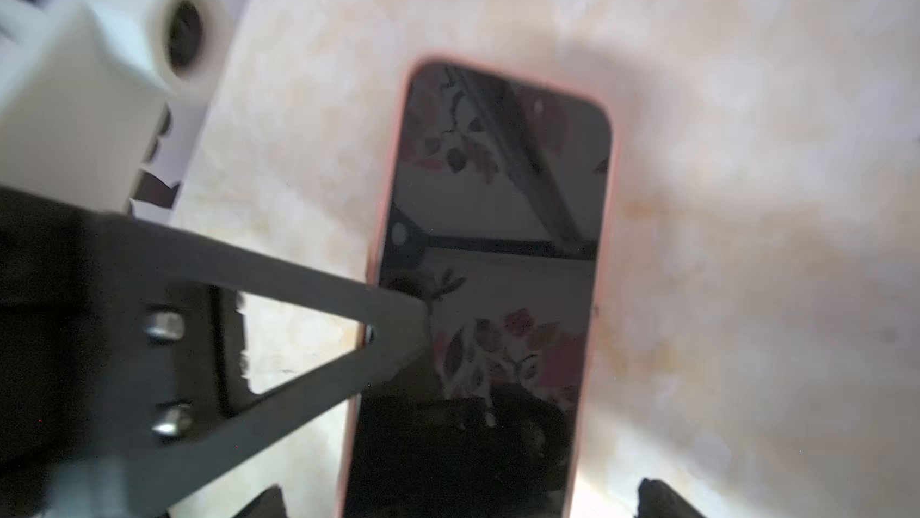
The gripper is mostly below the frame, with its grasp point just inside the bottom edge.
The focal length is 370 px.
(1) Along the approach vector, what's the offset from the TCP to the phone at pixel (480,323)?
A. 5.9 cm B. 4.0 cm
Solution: B
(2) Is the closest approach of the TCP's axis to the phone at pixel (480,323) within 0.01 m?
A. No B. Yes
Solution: A
